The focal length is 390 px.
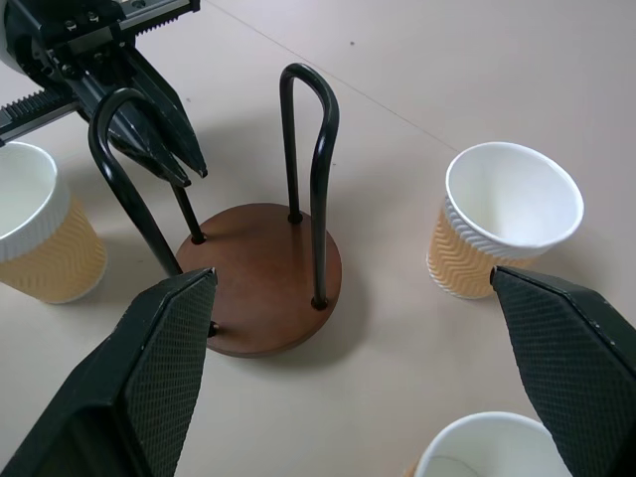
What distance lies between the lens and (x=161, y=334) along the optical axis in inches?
2.66

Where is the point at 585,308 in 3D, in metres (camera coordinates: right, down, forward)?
(0.049, 0.013, 0.070)

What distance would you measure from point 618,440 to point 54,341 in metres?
0.29

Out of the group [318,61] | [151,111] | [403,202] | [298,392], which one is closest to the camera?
[151,111]

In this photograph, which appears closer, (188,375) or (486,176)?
(188,375)

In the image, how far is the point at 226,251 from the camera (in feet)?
0.85

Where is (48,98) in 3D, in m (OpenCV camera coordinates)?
(-0.131, -0.069, 0.193)

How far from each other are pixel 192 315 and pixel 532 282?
0.241 ft

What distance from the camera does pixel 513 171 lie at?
24.7cm

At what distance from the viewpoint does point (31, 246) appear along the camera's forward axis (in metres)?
0.20

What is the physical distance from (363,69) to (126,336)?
402 mm

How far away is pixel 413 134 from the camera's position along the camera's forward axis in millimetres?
358

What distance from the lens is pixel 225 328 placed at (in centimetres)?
23.3

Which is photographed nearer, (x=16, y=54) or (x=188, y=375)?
(x=188, y=375)

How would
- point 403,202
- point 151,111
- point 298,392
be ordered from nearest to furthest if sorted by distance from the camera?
point 151,111, point 298,392, point 403,202

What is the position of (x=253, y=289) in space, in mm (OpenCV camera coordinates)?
(-36, 32, 245)

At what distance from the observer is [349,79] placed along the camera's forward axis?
0.40m

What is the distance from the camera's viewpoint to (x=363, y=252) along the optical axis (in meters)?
0.29

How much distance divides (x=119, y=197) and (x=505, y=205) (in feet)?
0.75

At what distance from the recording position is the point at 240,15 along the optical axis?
0.46 m

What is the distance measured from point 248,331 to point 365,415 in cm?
8.4

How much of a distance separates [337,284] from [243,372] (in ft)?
0.25

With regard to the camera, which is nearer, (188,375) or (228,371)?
(188,375)
